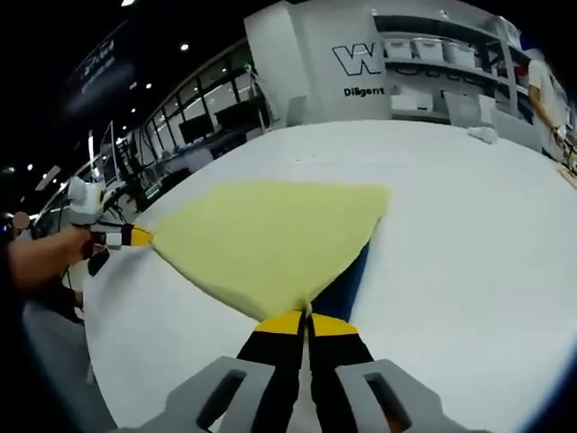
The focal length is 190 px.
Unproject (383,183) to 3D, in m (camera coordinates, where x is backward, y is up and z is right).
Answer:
(-0.271, 0.066, 0.131)

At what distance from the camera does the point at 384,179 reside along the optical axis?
0.914 feet

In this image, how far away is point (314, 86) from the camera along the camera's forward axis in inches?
79.80

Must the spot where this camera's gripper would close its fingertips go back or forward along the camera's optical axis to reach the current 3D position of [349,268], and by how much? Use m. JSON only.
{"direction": "forward", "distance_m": 0.031}

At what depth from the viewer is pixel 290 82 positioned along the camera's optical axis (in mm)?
1906

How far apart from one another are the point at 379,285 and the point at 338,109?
263.9 centimetres

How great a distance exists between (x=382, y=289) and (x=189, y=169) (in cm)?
259.4

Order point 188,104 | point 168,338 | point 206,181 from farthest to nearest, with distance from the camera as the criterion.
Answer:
point 188,104, point 206,181, point 168,338

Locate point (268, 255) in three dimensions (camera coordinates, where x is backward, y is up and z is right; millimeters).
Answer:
(-188, -30, -31)

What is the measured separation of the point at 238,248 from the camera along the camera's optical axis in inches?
8.24

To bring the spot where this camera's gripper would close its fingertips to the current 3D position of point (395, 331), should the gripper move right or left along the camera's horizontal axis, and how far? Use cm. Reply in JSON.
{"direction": "right", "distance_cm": 5.8}

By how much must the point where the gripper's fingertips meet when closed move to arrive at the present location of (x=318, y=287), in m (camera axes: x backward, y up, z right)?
(-0.016, 0.008, 0.004)

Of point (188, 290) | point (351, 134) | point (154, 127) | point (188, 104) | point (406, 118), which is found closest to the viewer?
point (188, 290)

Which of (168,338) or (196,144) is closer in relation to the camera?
(168,338)

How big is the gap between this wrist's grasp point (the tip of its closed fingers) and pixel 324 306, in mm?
10

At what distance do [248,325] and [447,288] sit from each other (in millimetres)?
172

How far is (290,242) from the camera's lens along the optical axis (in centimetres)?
19.8

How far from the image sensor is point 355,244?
0.175 meters

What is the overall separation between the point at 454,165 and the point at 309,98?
231.7cm

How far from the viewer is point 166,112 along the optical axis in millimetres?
3756

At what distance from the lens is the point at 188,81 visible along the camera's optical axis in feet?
9.710

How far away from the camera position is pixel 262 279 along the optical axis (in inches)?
6.44

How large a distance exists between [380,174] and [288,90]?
2.379 meters

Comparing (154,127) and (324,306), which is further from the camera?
(154,127)

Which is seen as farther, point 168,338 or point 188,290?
point 188,290

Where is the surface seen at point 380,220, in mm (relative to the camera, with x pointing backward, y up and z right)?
(-207, 6, 94)

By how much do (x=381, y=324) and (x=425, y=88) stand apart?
2.657 meters
